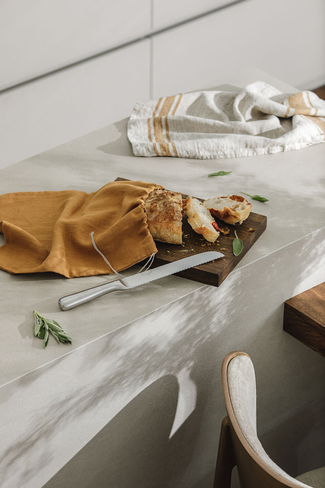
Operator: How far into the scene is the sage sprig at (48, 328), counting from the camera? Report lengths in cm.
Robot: Maybe 146.8 cm.
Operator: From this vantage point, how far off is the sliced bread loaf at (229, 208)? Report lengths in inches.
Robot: Somewhere near 64.4 in.
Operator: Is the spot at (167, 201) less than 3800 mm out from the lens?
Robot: Yes.
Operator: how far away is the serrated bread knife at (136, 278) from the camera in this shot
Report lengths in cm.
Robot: About 154.6 cm.
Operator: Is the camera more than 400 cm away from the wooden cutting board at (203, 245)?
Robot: No.
